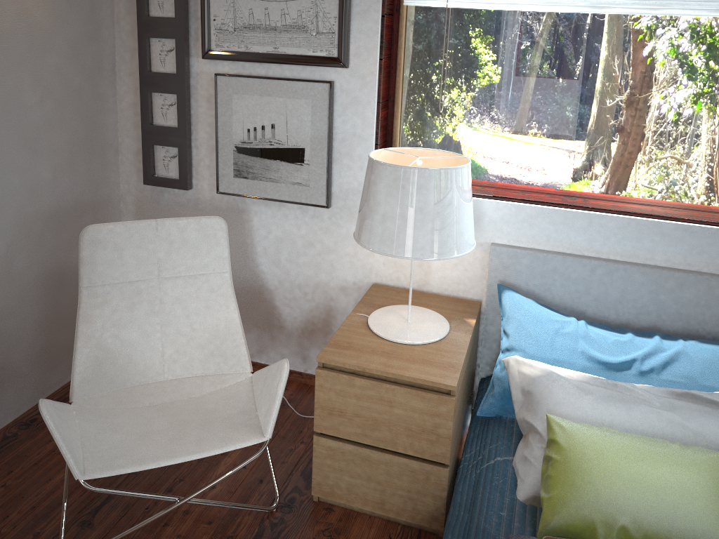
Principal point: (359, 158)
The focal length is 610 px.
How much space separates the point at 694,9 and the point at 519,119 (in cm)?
68

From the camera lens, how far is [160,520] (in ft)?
6.15

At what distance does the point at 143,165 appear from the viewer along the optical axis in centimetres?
265

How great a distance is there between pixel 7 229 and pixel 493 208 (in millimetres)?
1758

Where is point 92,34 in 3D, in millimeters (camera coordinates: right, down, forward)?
(-1088, -504, 2495)

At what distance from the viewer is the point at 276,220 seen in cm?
254

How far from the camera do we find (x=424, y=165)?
2.16 meters

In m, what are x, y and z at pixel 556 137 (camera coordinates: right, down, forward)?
(0.73, -0.08, 2.28)

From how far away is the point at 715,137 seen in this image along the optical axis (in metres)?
2.12

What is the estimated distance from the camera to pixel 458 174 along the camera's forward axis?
187 centimetres

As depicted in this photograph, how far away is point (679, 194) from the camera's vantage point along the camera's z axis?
2.18 metres

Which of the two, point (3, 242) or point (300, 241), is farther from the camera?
point (300, 241)

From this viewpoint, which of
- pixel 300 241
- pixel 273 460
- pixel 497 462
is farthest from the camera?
pixel 300 241

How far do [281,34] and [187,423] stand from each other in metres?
1.40

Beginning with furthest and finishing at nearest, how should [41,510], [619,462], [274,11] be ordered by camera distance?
[274,11]
[41,510]
[619,462]

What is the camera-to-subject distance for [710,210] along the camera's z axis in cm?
216

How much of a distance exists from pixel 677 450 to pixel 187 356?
5.04 ft

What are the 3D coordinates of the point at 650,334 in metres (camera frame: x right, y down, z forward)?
(0.97, 0.59, 2.04)

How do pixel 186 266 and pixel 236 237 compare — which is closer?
pixel 186 266

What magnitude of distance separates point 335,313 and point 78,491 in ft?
3.52

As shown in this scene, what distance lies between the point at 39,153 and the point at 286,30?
3.39ft

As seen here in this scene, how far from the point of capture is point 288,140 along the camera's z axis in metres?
2.42
